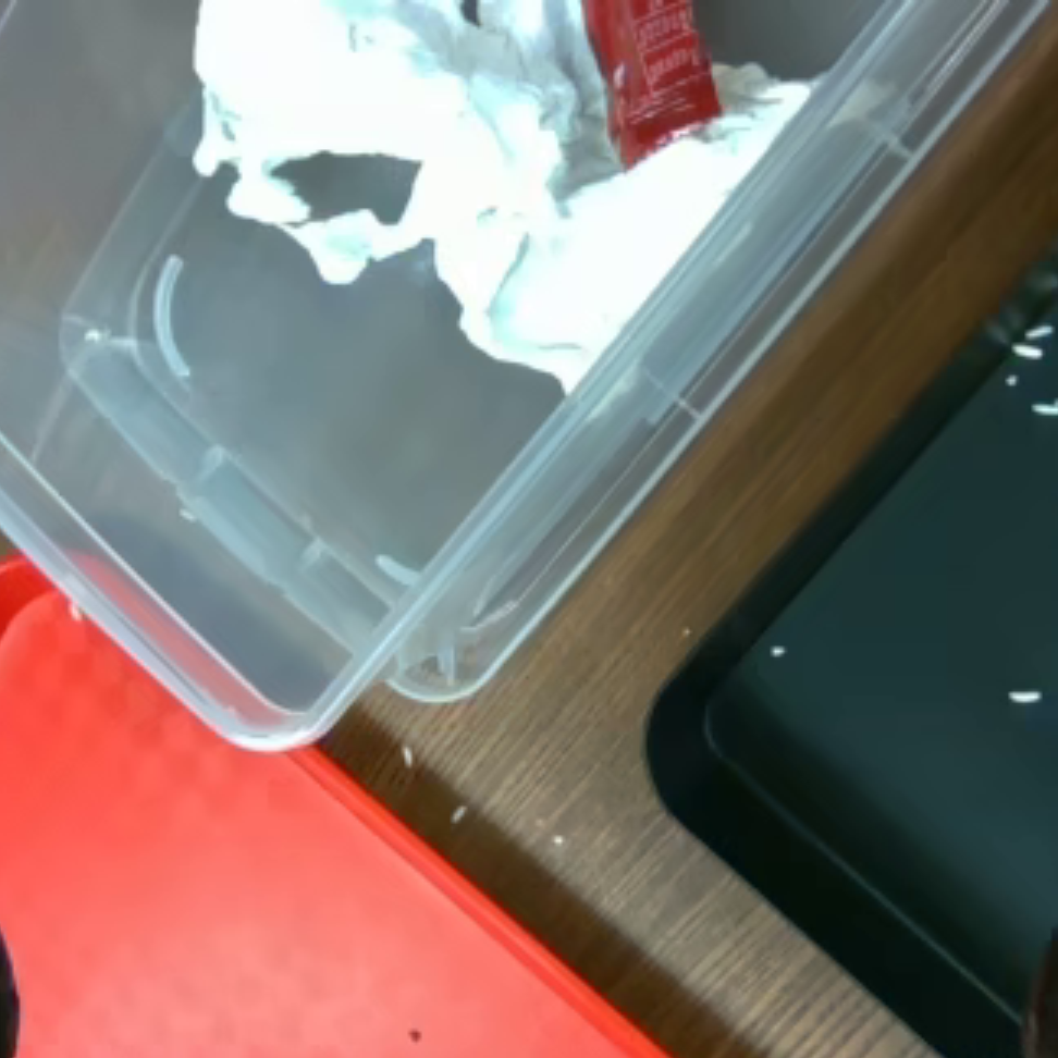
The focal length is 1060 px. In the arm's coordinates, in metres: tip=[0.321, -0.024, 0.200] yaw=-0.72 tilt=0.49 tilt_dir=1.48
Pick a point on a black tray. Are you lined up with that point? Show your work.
Black tray: at (945, 817)
Where the gripper would land: (747, 685)
Gap right in the image: about 0.052 m
Gap up in the image: about -0.033 m
Image right, in the arm's axes = (cos(yaw), sin(yaw)) = (cos(-0.72), sin(-0.72)) = (0.752, -0.659)
Image up, in the arm's axes = (-sin(yaw), cos(yaw)) = (0.659, 0.752)
Move = gap right * image right + gap up * image up = 0.052 * (0.752, -0.659) + (-0.033) * (0.659, 0.752) = (0.017, -0.059) m
New position = tip + move = (0.321, -0.024) + (0.017, -0.059) = (0.338, -0.083) m
Distance to move = sqrt(0.017^2 + (-0.059)^2) = 0.061 m
Lined up (within 0.02 m)? 0.061 >= 0.02, so no
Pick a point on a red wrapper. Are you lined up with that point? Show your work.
Red wrapper: at (648, 47)
Where the gripper would land: (747, 685)
Gap right in the image: about -0.022 m
Gap up in the image: about 0.158 m
Image right, in the arm's axes = (cos(yaw), sin(yaw)) = (cos(-0.72), sin(-0.72)) = (0.752, -0.659)
Image up, in the arm's axes = (-sin(yaw), cos(yaw)) = (0.659, 0.752)
Move = gap right * image right + gap up * image up = -0.022 * (0.752, -0.659) + 0.158 * (0.659, 0.752) = (0.088, 0.133) m
New position = tip + move = (0.321, -0.024) + (0.088, 0.133) = (0.409, 0.109) m
Distance to move = sqrt(0.088^2 + 0.133^2) = 0.159 m
Lined up (within 0.02 m)? 0.159 >= 0.02, so no
